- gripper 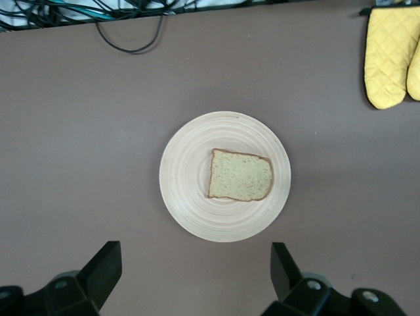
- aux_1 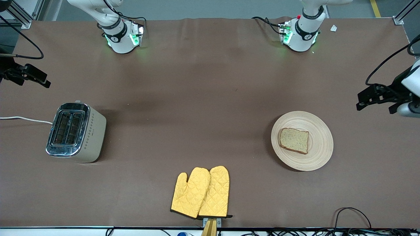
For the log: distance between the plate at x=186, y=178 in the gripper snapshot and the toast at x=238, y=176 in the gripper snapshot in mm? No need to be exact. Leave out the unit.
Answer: 125
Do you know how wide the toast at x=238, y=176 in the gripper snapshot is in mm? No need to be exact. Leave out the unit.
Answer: 143
